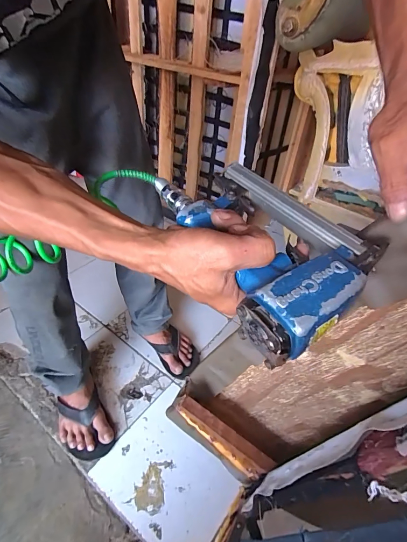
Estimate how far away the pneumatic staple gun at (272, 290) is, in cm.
28.8
